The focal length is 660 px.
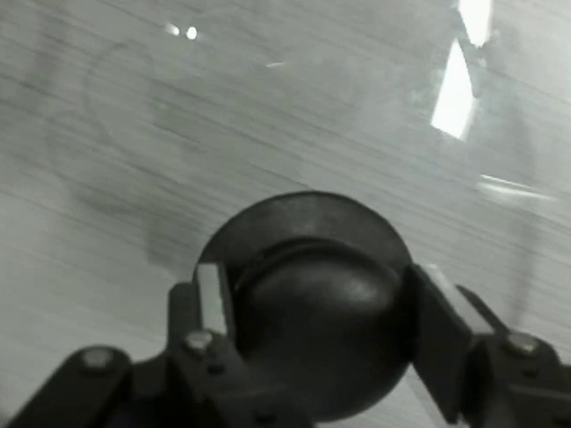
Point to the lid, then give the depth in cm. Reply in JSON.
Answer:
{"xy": [299, 117], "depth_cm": 23.5}

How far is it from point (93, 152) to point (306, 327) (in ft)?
0.384

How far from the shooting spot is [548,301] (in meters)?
0.257

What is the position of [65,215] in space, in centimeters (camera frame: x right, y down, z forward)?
(-8.0, 0.1, 23.3)

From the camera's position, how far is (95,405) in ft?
0.333

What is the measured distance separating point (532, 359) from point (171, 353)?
6.7cm

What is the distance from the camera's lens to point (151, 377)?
119mm

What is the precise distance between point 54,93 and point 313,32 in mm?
92

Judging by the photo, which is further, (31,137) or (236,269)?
(31,137)

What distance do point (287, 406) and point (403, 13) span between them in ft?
0.552

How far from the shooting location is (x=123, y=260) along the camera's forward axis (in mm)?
238

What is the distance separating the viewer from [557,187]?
0.249 metres

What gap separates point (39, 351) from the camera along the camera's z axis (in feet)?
0.789

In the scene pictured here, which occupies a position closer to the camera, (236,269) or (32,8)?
(236,269)

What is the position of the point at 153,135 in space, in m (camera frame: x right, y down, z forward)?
(-0.047, -0.028, 0.231)

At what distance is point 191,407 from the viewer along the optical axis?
111 millimetres

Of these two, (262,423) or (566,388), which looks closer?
(262,423)

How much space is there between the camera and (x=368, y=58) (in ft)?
0.767
